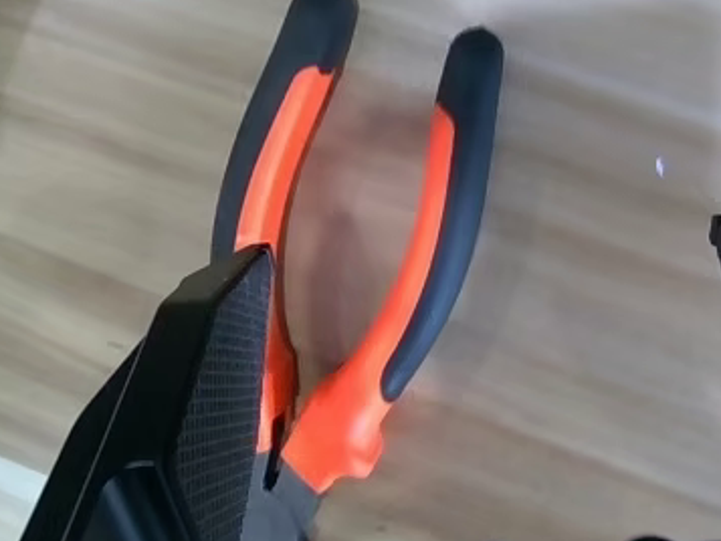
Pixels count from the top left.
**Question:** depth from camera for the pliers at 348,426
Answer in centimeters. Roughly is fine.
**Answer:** 18 centimeters.

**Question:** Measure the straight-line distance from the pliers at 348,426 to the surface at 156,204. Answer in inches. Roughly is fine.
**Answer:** 3 inches.

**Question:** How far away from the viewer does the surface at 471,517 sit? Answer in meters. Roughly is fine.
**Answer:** 0.19 meters.

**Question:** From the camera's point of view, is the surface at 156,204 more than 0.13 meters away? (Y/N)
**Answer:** Y.

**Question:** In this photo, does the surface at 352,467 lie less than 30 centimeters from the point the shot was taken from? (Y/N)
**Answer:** Y.

